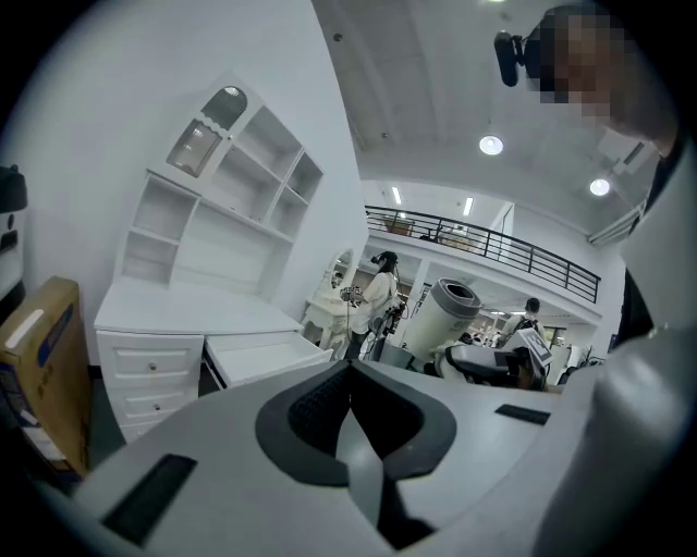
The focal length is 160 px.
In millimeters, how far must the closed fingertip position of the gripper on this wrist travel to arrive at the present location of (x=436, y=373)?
163

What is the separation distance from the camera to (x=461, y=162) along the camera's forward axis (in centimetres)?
354.6

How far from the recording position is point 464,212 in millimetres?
4701

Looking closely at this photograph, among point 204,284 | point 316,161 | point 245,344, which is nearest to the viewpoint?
point 245,344

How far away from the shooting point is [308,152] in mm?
1005

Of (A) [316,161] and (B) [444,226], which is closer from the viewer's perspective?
(A) [316,161]

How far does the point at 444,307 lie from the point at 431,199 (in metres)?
6.301

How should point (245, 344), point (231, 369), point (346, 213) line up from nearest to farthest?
point (231, 369)
point (245, 344)
point (346, 213)

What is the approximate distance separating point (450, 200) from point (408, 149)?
7.124 ft

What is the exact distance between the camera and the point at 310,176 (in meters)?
1.242

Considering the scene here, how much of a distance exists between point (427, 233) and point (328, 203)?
365.2cm

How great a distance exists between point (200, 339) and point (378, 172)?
19.463 ft

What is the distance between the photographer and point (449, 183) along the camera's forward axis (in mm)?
3986

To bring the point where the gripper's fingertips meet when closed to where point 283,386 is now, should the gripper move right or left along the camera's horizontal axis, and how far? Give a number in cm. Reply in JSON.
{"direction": "left", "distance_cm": 4.0}

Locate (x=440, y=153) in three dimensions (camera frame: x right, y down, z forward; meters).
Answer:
(2.699, -3.639, 3.705)

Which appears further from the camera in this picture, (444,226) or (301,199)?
(444,226)

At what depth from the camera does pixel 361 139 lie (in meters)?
4.446

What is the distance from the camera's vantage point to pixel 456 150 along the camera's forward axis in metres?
3.437

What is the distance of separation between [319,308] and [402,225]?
3.834m

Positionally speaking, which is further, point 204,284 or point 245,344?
point 204,284

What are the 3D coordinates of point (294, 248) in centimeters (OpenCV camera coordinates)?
(-40.0, -23.5, 121.2)

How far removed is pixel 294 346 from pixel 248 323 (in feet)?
1.168

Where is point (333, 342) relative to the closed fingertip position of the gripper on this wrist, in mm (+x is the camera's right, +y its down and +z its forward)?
(-169, 707, 1801)

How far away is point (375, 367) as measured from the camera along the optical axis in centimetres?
9.5

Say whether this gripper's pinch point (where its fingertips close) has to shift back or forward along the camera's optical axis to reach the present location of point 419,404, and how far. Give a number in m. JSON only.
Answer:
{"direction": "back", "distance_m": 0.054}

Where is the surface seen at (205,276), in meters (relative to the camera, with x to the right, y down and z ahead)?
(-0.944, -0.017, 0.899)

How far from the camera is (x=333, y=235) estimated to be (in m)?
1.947
